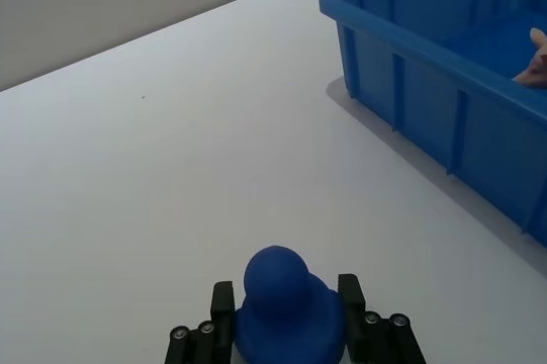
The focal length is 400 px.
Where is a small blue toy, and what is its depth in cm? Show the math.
Location: (284, 303)
Endpoints: (236, 312), (344, 312)
Size in the image = 344 - 236 = 108 px
Real size ≈ 4.4 cm
Distance = focal length * real size / size in the image = 400 * 4.4 / 108 = 16.3 cm
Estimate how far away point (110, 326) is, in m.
0.194
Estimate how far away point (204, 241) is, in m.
0.219
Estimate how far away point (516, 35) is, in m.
0.283
